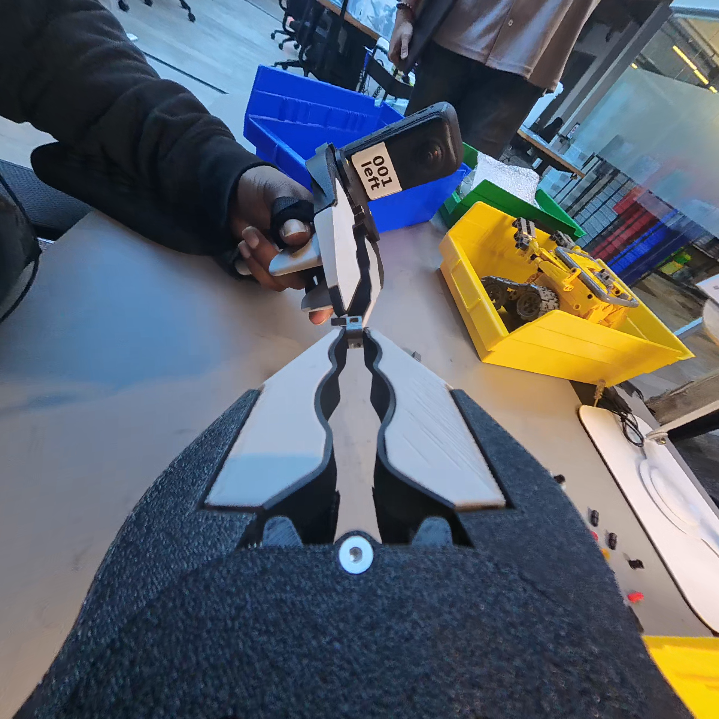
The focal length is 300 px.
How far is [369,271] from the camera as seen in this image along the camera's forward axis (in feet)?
0.659

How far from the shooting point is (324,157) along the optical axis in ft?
0.617

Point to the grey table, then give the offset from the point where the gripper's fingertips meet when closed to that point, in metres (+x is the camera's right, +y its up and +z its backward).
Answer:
(117,350), offset (-0.159, -0.008, -0.045)

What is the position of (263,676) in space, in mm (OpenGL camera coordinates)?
(-13, -41, -39)

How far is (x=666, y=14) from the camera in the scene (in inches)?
154.30

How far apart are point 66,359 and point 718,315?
571 millimetres

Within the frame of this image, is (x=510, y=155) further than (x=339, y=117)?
Yes

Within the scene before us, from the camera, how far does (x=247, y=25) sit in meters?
3.678

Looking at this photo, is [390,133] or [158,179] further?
[158,179]

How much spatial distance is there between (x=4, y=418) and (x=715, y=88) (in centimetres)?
646.1

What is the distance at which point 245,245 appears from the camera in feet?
0.796

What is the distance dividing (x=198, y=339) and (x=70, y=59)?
0.777ft

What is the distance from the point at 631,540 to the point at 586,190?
6.137 meters

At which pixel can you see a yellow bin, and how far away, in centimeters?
[564, 338], 32.9 centimeters

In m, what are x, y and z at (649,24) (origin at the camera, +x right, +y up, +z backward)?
(3.900, 4.504, -4.051)

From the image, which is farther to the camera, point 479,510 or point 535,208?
point 535,208

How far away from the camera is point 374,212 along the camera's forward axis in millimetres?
383

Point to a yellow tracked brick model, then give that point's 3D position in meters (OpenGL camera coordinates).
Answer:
(545, 280), at (0.239, 0.102, -0.389)

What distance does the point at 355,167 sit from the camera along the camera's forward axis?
0.804 ft

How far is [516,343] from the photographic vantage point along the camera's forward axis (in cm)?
33.1
